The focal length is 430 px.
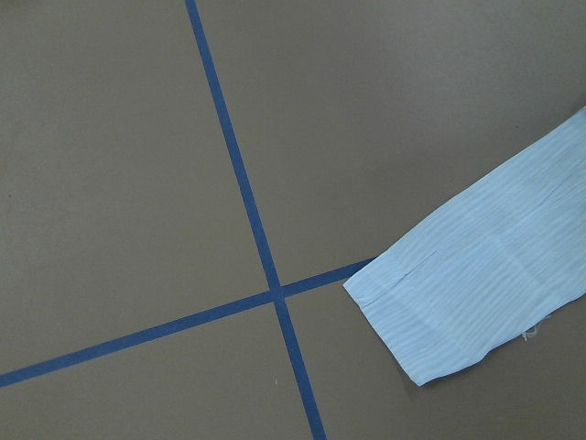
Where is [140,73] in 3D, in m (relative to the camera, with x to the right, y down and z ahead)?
(-0.149, -0.145, 0.415)

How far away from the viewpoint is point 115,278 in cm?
36.7

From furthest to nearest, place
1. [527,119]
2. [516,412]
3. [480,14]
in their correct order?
[480,14], [527,119], [516,412]

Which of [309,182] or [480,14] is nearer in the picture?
[309,182]

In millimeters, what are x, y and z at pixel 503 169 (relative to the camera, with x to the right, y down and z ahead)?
(188, -48, 381)

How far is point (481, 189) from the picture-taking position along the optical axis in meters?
0.38

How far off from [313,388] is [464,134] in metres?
0.26

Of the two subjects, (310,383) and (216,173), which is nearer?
(310,383)

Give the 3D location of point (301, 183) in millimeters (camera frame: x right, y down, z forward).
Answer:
(7, -35, 383)

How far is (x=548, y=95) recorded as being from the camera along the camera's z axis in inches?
15.71

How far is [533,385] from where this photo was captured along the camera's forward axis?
33.7 cm

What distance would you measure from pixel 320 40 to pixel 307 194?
0.523 ft

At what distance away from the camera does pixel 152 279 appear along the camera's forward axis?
0.37 meters

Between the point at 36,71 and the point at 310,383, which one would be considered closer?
the point at 310,383

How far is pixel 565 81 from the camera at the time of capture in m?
0.40

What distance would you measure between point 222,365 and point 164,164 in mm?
185

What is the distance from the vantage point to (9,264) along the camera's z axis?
372mm

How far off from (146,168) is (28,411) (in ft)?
0.73

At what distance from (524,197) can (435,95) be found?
12.3 cm

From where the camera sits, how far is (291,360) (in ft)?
1.14

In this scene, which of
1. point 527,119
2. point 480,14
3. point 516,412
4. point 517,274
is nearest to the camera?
point 516,412

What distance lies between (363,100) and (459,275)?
181 mm

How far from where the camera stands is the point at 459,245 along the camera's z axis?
364mm
